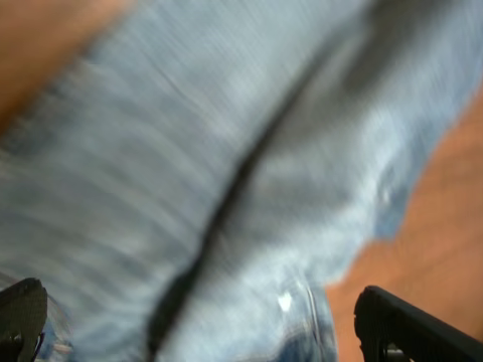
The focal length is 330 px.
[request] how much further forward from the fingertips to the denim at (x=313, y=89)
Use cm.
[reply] 15.5cm
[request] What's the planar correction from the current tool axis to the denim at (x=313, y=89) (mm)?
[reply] 75mm to the right / 31mm up
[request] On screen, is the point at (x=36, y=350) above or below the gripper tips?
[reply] below
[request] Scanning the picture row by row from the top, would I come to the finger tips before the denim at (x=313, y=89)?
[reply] no
